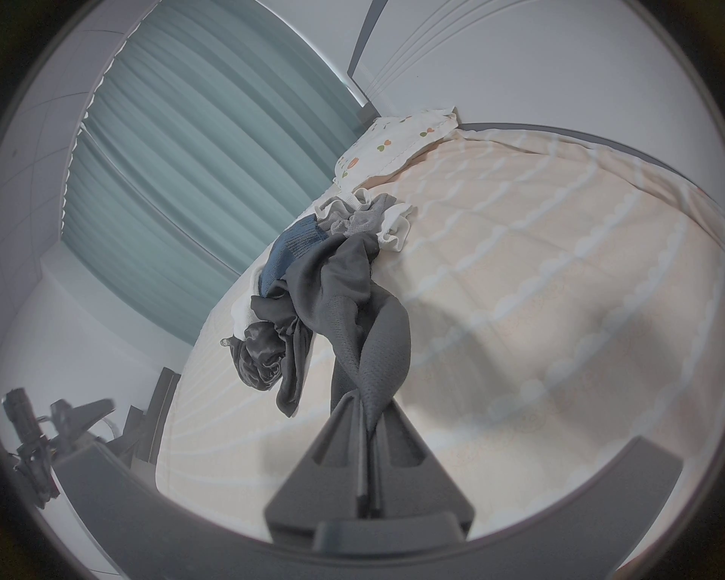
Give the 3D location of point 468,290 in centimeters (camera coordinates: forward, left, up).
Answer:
(19.1, -11.3, 0.0)

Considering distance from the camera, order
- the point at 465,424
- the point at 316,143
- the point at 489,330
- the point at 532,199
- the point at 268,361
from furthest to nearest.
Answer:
1. the point at 316,143
2. the point at 268,361
3. the point at 532,199
4. the point at 489,330
5. the point at 465,424

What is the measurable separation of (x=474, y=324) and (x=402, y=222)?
21.0 centimetres

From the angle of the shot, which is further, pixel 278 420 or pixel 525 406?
pixel 278 420

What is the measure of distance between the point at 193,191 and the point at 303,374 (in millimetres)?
1783

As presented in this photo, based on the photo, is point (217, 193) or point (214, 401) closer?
point (214, 401)

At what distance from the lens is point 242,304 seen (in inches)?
14.59

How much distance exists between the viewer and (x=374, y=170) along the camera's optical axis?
497mm

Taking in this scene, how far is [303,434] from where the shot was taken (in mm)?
212

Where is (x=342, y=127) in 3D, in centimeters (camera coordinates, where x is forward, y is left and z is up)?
(112.9, 13.7, 114.6)

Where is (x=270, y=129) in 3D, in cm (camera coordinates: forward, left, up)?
(104.1, 63.2, 110.9)

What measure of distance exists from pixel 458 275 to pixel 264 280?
0.337 meters

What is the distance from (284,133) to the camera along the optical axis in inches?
42.56

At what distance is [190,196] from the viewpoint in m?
1.170

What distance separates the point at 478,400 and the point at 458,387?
0.067 ft

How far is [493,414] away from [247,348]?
1.234ft

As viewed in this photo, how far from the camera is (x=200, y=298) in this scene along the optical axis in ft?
5.835

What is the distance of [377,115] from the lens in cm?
87.8

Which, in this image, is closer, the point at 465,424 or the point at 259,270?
the point at 465,424

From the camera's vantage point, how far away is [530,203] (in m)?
0.193

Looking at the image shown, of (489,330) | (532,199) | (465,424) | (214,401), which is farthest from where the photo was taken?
(214,401)

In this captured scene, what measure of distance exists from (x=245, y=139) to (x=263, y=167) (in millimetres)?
251

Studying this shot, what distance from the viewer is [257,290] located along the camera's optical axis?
360 mm
